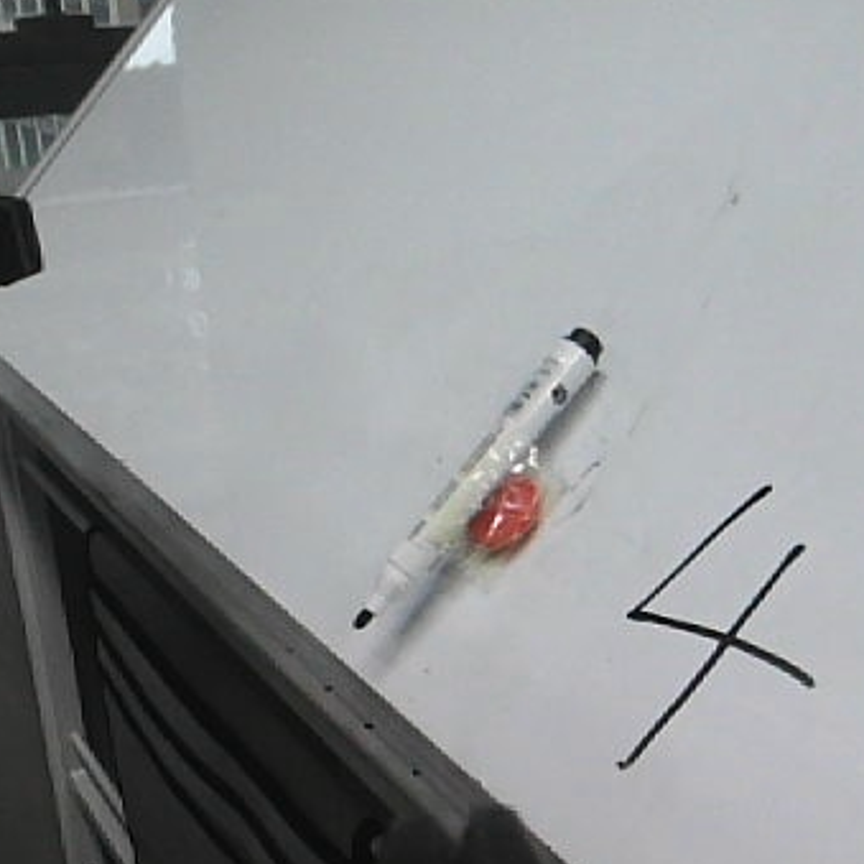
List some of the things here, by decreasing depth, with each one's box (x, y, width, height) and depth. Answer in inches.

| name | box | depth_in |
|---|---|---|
| white marker pen | [354, 329, 247, 301] | 17.6 |
| red wrapped candy | [466, 474, 77, 79] | 17.3 |

